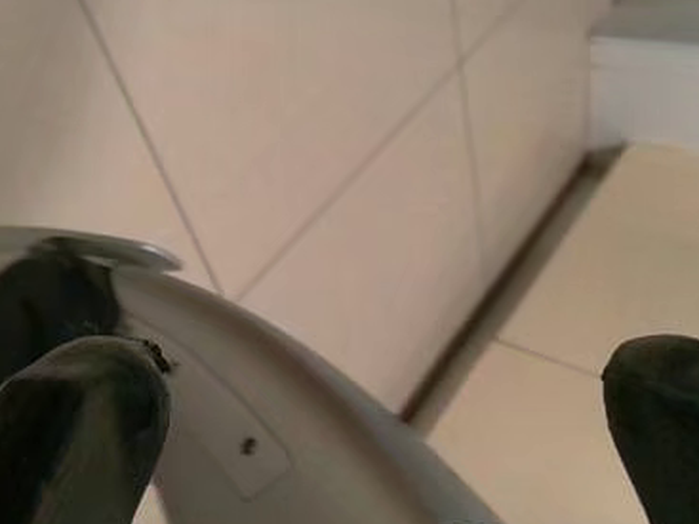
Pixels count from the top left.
Prompt: Find the distance between pixel (120,282) and the camera. [inches] Round it.
Response: Approx. 12 in

Prompt: Guess how far pixel (128,25) is from the lens. [inches] Round it.
Response: Approx. 27 in

Prompt: How far into the scene is pixel (119,517), counting from the camera? [inches] Round it.
Response: Approx. 3 in

